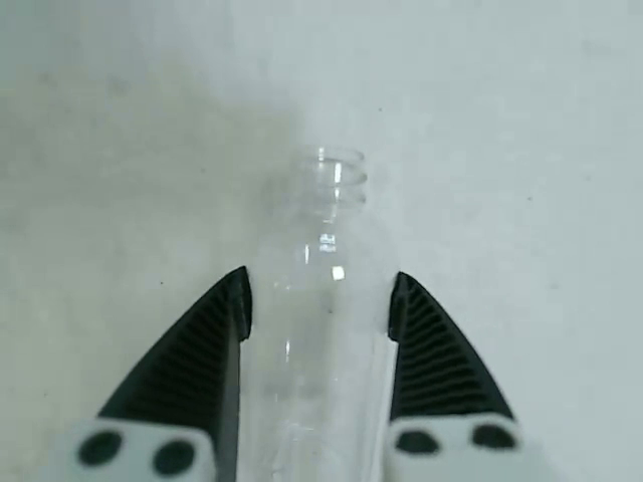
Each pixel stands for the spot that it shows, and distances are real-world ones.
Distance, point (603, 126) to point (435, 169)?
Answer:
5.5 centimetres
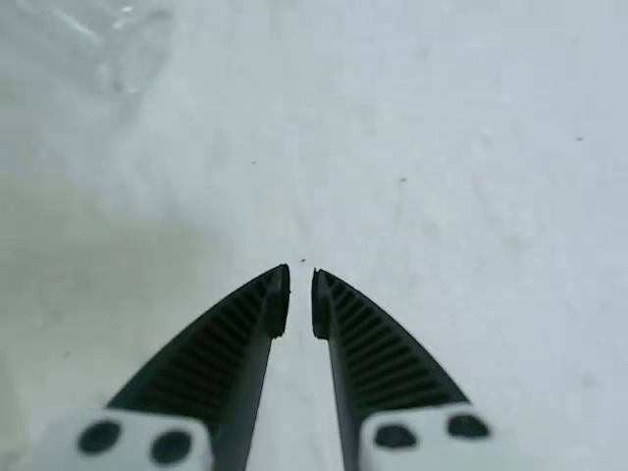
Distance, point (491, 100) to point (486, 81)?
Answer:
0.8 centimetres
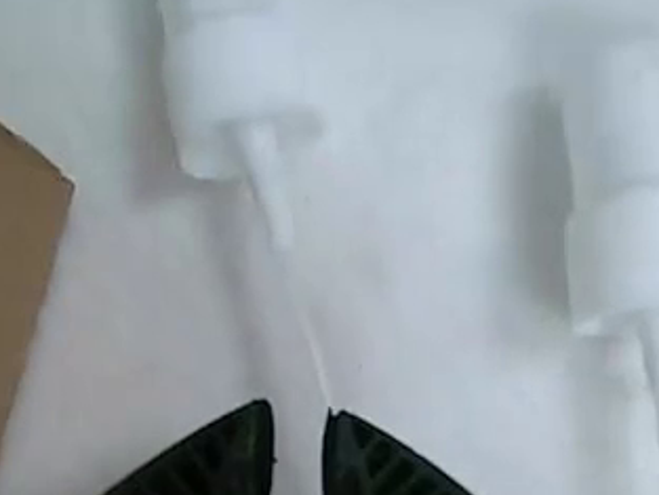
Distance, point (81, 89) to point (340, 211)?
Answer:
5.6 centimetres
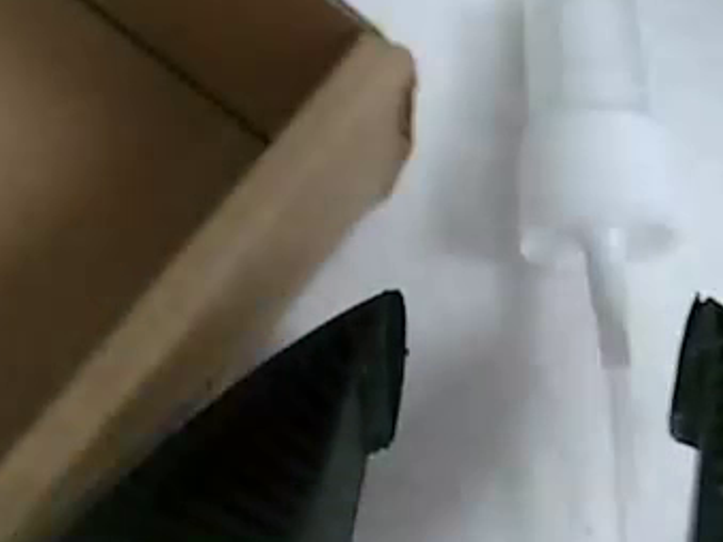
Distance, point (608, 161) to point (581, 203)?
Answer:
0.8 centimetres
